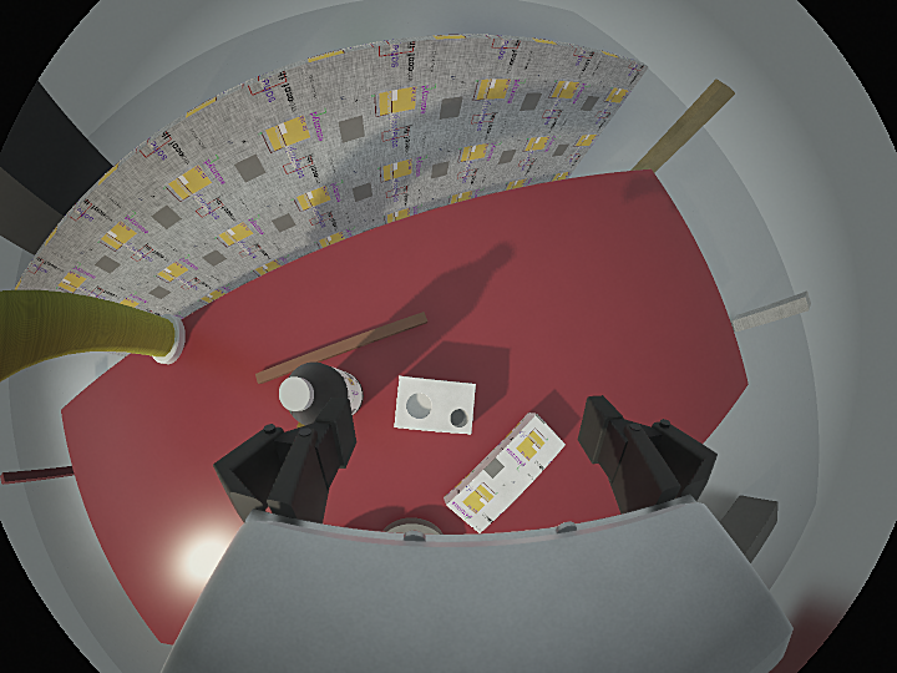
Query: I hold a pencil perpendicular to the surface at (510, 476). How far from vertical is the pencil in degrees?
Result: 0
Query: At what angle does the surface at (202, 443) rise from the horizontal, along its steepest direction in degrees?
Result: 0
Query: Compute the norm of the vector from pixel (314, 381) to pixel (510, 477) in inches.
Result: 11.7
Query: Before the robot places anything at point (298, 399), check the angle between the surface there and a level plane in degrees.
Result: 1
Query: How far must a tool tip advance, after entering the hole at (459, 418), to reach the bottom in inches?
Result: 1.3
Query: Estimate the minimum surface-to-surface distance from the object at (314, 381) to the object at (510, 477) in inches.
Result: 7.1
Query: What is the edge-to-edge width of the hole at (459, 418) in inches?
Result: 1.0
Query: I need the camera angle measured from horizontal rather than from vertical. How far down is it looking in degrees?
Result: 77
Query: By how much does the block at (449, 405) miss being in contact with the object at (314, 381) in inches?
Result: 2.0
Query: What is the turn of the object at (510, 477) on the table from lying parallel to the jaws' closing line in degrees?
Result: 44
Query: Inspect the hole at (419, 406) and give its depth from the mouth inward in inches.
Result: 0.5
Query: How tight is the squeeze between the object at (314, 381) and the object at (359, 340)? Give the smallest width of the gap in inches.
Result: 0.9
